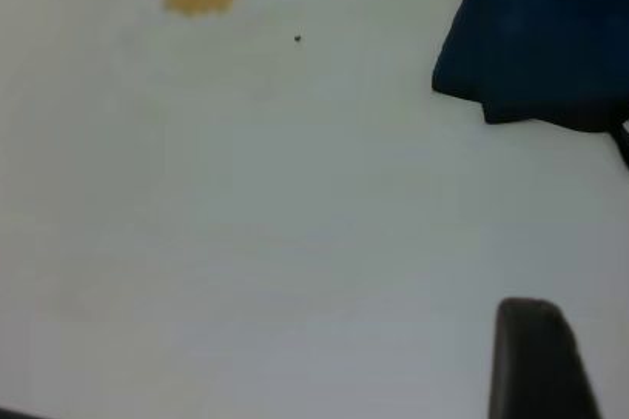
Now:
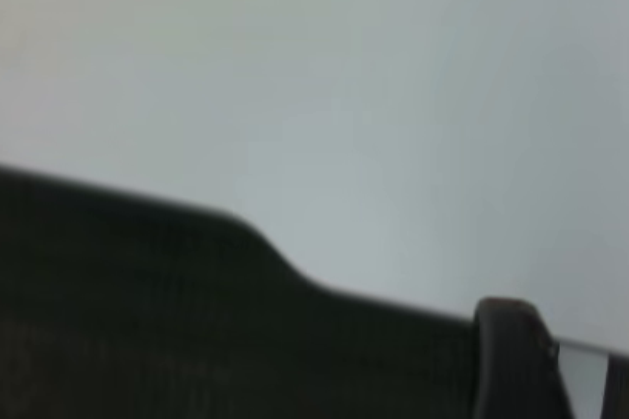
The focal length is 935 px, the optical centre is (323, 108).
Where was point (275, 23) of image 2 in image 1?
[354, 271]
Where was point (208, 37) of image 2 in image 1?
[289, 286]
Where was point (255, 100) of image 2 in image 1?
[336, 353]
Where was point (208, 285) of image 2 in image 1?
out of view
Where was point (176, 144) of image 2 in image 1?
[258, 400]
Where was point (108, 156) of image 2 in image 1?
[191, 414]
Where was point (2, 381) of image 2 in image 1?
out of view
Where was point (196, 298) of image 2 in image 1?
out of view
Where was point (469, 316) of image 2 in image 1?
on the gripper
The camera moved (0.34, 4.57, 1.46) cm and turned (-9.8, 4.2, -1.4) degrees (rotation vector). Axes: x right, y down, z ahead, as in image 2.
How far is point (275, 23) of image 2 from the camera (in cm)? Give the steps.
Match in image 1: (354, 271)
Lens distortion: small
Without the rotation = (354, 271) rotated by (9.8, -4.2, 1.4) degrees = (283, 109)
Shift in y = 109 - 23 = 86 px
Pixels from centre = 109 - 108 = 1 px
Depth = (focal length * move down - pixels from centre * move ahead) / shift = (935 * 4.57 - 1 * 1.46) / 86 = (4272.95 - 1.46) / 86 = 4271.49 / 86 = 49.7 cm
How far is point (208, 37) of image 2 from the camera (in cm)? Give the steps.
Match in image 1: (289, 286)
Lens distortion: small
Without the rotation = (289, 286) rotated by (9.8, -4.2, 1.4) degrees = (219, 123)
Shift in y = 123 - 37 = 86 px
Pixels from centre = 123 - 108 = 15 px
Depth = (focal length * move down - pixels from centre * move ahead) / shift = (935 * 4.57 - 15 * 1.46) / 86 = (4272.95 - 21.9) / 86 = 4251.05 / 86 = 49.4 cm
